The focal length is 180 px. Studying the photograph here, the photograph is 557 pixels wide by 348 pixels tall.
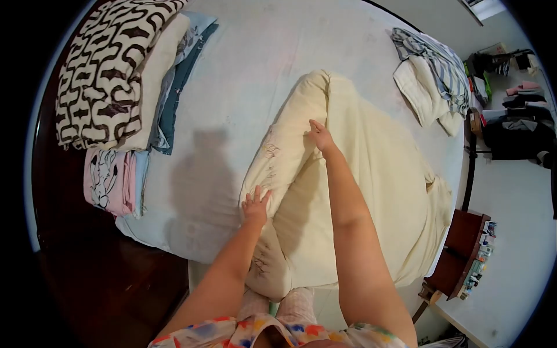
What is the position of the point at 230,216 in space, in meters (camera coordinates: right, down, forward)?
(-0.274, 0.156, 0.717)

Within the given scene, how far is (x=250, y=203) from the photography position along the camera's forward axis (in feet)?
2.104

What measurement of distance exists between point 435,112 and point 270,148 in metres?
0.869

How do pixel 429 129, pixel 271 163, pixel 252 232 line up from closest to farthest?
pixel 252 232 < pixel 271 163 < pixel 429 129

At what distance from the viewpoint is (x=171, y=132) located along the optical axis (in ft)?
2.088

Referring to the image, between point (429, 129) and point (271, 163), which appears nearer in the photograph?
point (271, 163)

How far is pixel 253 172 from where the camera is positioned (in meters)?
0.669

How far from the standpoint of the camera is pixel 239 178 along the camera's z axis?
705mm

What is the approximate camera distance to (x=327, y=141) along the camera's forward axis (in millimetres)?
516

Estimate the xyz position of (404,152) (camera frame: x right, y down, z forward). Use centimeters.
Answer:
(52.3, -13.3, 73.0)

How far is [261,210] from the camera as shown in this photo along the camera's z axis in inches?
24.39

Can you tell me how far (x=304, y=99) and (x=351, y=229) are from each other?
47.8 cm

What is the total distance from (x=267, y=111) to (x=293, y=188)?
1.115 ft

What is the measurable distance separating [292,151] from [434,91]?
81.2 cm

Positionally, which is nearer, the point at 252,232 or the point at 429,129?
the point at 252,232

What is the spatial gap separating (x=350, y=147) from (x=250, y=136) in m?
0.397

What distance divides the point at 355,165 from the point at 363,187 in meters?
0.093

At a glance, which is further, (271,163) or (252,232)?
(271,163)

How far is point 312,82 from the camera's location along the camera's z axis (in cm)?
57.2

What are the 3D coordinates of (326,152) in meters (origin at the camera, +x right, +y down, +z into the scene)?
(0.089, -0.079, 0.498)

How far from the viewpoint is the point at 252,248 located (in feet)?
1.429

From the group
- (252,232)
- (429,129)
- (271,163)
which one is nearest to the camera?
(252,232)

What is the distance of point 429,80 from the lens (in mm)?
613
